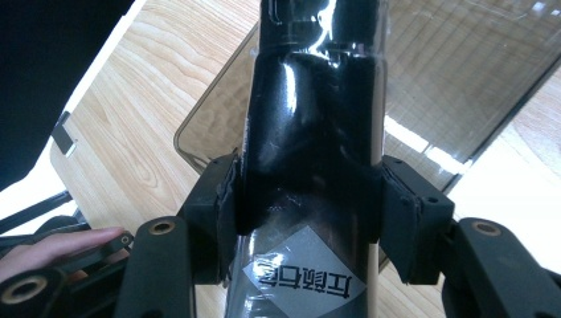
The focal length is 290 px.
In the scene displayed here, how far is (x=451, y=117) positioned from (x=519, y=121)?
40 mm

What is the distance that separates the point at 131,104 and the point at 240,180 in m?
0.301

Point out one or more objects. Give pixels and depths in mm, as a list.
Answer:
- black bottle [311, 133]: 81 mm

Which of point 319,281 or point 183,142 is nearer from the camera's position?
point 319,281

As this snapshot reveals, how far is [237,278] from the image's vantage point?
0.079 metres

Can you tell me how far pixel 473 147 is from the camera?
20.2 cm

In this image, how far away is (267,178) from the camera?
3.25 inches

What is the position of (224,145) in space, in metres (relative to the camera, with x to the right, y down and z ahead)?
(-0.049, -0.012, 0.254)

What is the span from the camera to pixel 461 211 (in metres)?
0.199

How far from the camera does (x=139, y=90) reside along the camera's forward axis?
33.3 centimetres

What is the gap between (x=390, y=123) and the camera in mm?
225

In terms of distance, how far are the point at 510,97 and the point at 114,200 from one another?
1.241ft

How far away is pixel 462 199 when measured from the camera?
0.656 feet

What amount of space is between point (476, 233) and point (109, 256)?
216 mm

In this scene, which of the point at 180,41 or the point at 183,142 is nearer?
the point at 183,142

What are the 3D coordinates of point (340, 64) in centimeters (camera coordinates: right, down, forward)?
(1.7, -2.6, 8.0)

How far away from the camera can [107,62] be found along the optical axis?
36.3 centimetres

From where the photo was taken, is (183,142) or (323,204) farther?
(183,142)
